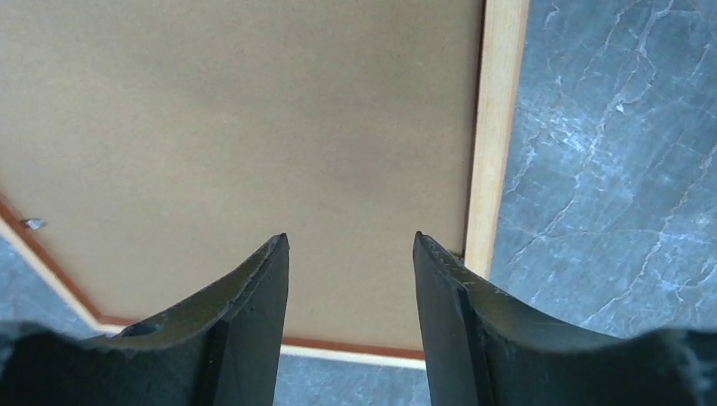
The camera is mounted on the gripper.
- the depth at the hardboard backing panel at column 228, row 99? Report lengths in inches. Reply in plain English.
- From where the picture was taken, the hardboard backing panel at column 228, row 99 is about 9.4 inches away.
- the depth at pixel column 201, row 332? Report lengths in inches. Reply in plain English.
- From where the picture was taken, pixel column 201, row 332 is about 2.7 inches away.
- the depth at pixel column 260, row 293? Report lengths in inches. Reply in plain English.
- From where the picture was taken, pixel column 260, row 293 is about 3.9 inches away.
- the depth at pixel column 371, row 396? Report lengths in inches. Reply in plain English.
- From where the picture was taken, pixel column 371, row 396 is about 14.6 inches away.
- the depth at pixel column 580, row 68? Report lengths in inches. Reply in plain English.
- From where the picture was taken, pixel column 580, row 68 is about 11.5 inches away.
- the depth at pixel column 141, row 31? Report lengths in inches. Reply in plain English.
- From where the picture was taken, pixel column 141, row 31 is about 8.7 inches away.
